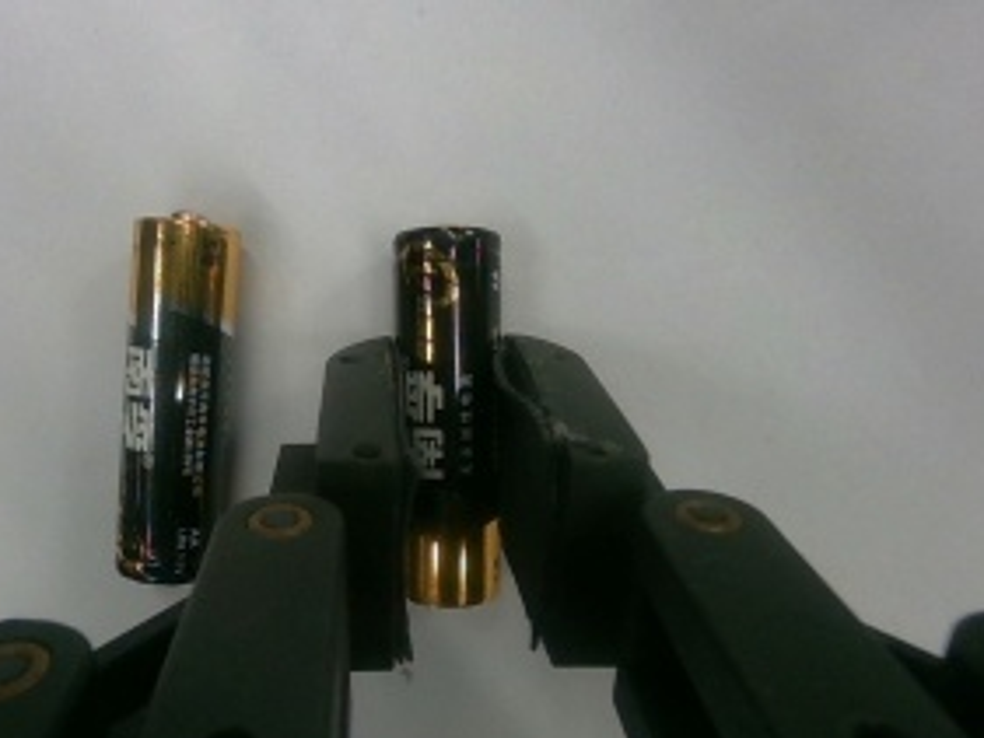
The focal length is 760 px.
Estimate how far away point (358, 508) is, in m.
0.074
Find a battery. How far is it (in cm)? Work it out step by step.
Pixel: (187, 250)
Opposite edges: (165, 583), (189, 213)
Size in pixels = √((189 − 165)² + (583 − 213)²) = 371 px
True size ≈ 4.9 cm
Distance from the camera = focal length × true size / size in pixels = 760 × 4.9 / 371 = 10.0 cm
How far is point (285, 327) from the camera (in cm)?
11.1
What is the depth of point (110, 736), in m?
0.062
